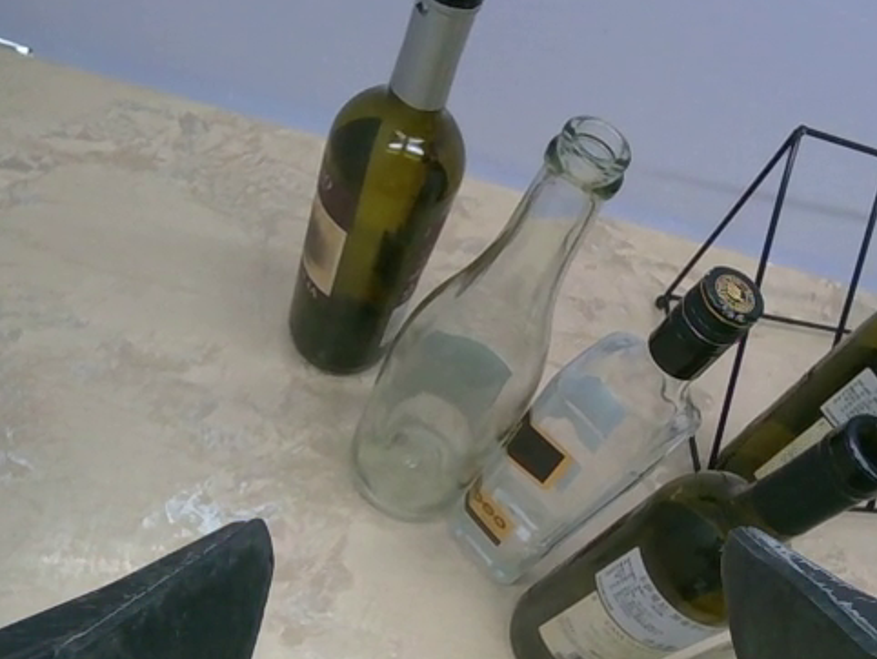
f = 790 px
the black cap at (719,310) camera range (centimetres) = 32
claw tip to the wine bottle at (628,605) distance (centimetres) = 25
sideways alignment to the black cap at (719,310) (centimetres) = 8 right
